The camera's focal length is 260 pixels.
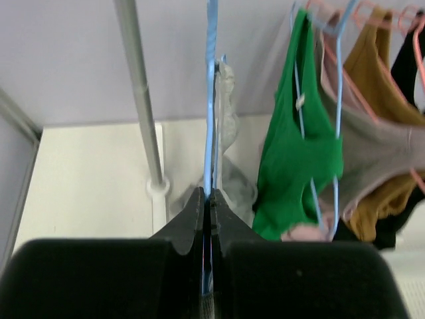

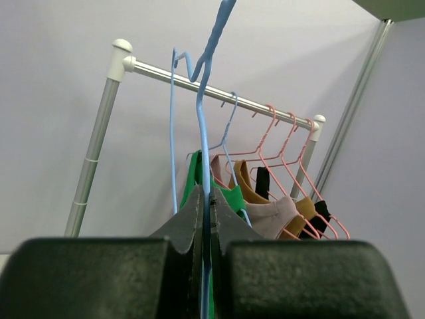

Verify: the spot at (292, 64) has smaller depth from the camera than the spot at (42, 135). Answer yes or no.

No

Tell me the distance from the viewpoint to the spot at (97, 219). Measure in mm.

687 millimetres

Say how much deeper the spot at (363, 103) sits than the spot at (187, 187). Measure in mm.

299 millimetres

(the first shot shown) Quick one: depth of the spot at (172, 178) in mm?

644 millimetres

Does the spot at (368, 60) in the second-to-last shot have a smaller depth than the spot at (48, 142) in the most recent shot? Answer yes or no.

Yes

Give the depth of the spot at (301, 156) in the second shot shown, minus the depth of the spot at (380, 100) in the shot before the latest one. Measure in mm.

210 millimetres

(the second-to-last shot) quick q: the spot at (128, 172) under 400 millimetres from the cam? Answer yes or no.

No

